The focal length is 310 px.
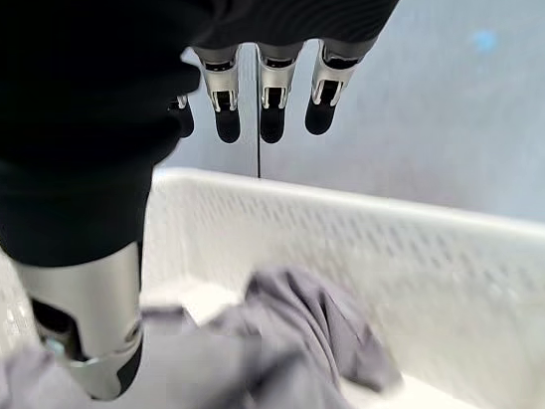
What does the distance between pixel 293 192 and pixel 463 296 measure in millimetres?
162

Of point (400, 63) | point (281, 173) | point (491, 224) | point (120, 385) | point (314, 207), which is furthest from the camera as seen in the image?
point (281, 173)

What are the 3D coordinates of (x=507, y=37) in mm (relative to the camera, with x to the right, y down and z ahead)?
(270, -192, 386)

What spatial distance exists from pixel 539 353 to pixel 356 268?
131 mm

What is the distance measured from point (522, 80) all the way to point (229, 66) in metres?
0.396

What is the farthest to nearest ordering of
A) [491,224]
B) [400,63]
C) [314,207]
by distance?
[400,63]
[314,207]
[491,224]

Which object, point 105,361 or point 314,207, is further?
point 314,207

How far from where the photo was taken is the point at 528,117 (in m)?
0.390

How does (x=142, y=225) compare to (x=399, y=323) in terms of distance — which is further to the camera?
(x=399, y=323)

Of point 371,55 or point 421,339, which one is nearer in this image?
point 421,339

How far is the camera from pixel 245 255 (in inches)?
14.75

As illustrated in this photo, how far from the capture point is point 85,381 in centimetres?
7.9

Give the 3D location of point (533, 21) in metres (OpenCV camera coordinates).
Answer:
(0.288, -0.203, 0.371)

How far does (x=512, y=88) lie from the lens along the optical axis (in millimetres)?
393

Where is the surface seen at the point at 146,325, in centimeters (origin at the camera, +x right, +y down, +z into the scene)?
(-9.6, 9.2, 23.1)

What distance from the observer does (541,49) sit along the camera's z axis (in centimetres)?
37.2

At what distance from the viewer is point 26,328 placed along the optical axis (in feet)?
0.832

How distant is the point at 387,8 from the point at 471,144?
40.7cm

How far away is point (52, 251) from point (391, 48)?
497 millimetres

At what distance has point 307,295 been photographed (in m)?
0.264

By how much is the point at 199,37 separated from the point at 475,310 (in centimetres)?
27.5

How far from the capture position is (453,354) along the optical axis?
26.2cm

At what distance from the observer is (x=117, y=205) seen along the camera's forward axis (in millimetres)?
61
